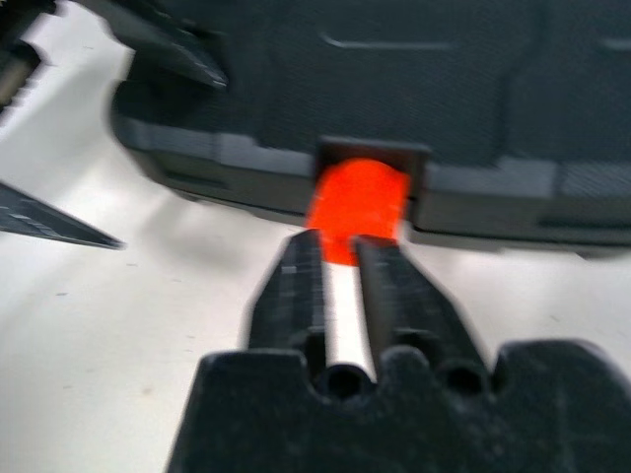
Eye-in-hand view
Give a pixel on an orange latch, and its distance along the optical axis in millimeters.
(x=356, y=204), 132 millimetres
